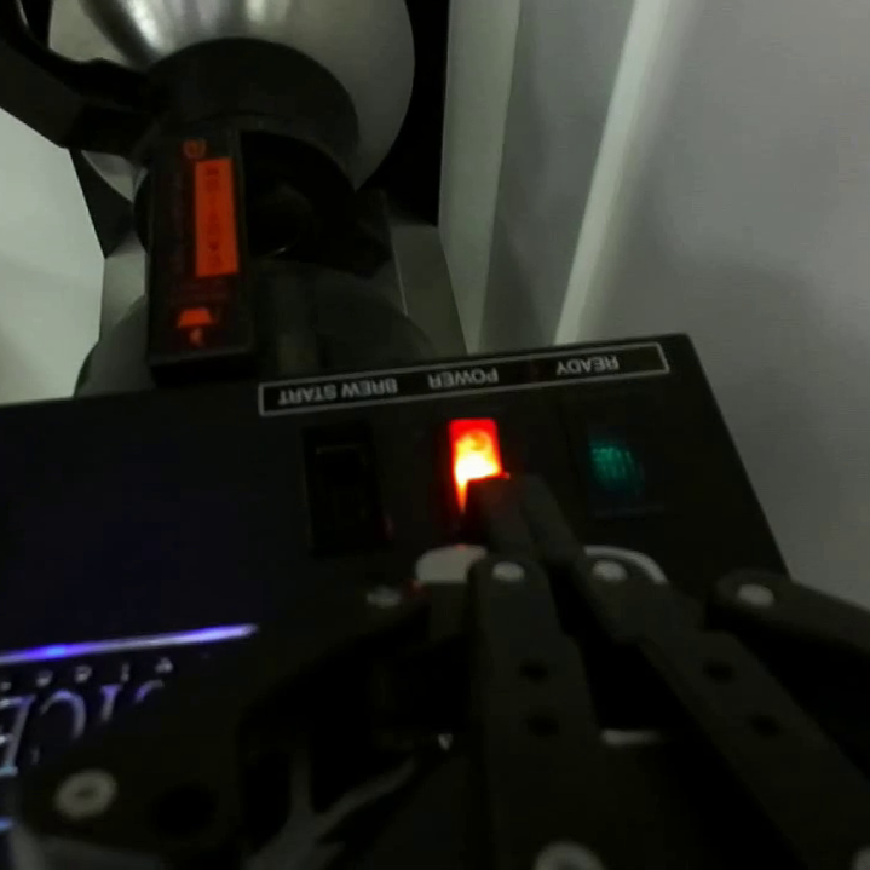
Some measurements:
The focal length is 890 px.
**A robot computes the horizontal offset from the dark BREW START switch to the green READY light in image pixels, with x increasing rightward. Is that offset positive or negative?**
positive

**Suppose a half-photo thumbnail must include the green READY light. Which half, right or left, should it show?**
right

